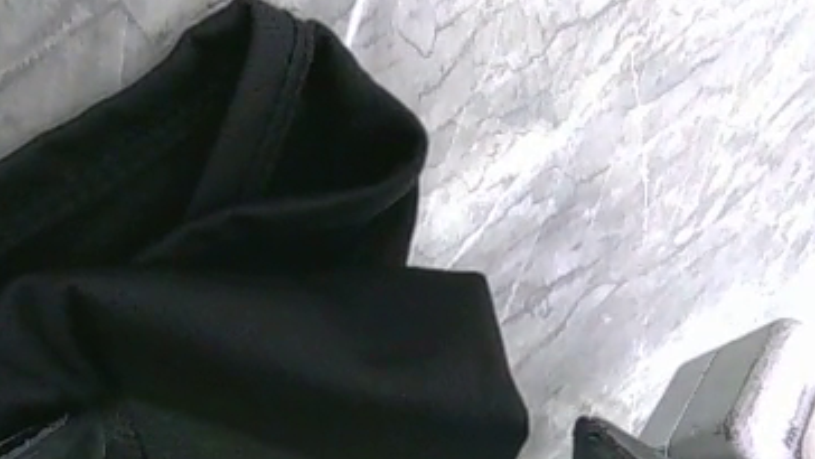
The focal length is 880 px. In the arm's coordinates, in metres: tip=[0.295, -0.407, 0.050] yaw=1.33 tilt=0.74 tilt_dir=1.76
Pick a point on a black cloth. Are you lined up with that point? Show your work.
Black cloth: pixel (157, 354)
Spot straight below the gripper: (303, 409)
Offset right in the picture ≈ -0.022 m
Offset up in the picture ≈ 0.017 m
Picture right, in the arm's axes = (cos(yaw), sin(yaw)) = (cos(1.33), sin(1.33)) = (0.238, 0.971)
Picture up, in the arm's axes = (-sin(yaw), cos(yaw)) = (-0.971, 0.238)
Move = offset right * picture right + offset up * picture up = -0.022 * (0.238, 0.971) + 0.017 * (-0.971, 0.238) = (-0.022, -0.017) m
New position = tip + move = (0.295, -0.407) + (-0.022, -0.017) = (0.273, -0.424) m
Length of the move = sqrt((-0.022)^2 + (-0.017)^2) = 0.028 m
Lined up (within 0.02 m)? 0.028 >= 0.02, so no
